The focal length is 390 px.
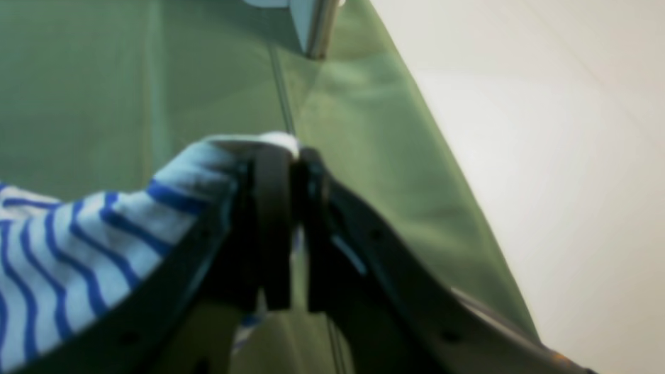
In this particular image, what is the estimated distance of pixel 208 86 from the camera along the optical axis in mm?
423

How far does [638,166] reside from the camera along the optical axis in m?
0.48

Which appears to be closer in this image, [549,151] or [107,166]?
[107,166]

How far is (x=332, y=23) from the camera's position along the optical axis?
44.2cm

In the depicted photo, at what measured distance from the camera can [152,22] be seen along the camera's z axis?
465mm

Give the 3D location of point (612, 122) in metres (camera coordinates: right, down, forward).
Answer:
(0.340, -0.078, 0.514)

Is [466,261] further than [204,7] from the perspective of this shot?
No

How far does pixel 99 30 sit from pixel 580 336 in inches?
23.01

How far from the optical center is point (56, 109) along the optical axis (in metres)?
0.37

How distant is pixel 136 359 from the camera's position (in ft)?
0.17

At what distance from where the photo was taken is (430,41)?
21.08 inches

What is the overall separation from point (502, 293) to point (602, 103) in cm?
33.3

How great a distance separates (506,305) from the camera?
0.34m

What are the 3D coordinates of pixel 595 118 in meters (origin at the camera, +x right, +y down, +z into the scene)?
(0.319, -0.083, 0.511)

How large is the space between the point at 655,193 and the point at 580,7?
0.36m

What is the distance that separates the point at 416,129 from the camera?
0.43 meters

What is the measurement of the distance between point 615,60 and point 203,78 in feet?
1.87

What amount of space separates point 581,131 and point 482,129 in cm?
13.1

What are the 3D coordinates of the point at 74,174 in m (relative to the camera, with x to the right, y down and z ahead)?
(-0.236, -0.012, 0.333)

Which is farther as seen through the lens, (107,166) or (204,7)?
(204,7)

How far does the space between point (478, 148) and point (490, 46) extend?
0.19m
